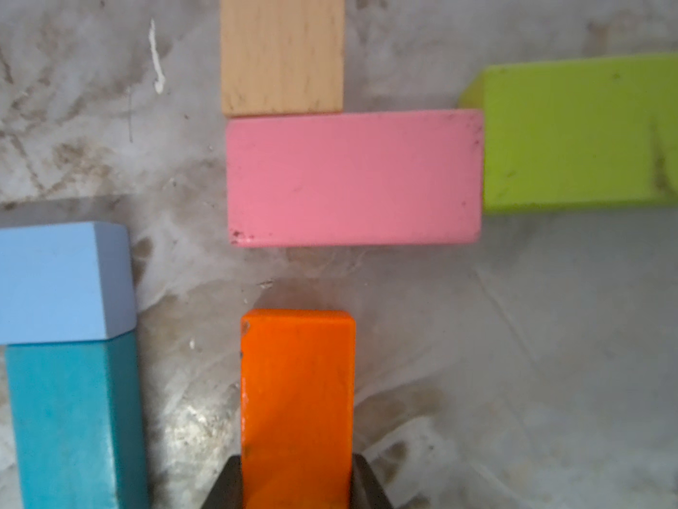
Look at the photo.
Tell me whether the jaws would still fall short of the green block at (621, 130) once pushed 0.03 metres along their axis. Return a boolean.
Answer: false
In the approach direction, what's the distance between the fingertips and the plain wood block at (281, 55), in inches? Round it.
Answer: 1 inch
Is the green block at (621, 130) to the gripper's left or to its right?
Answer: right
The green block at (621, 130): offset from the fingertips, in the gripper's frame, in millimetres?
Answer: right: 73 millimetres, up: 85 millimetres and forward: 18 millimetres
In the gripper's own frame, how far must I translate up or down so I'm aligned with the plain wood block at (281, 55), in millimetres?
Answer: up: 99 millimetres
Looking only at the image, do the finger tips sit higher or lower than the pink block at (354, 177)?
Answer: lower
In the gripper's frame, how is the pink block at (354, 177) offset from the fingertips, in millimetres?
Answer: right: 13 millimetres, up: 75 millimetres and forward: 17 millimetres
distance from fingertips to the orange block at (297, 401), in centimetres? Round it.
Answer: 3 centimetres
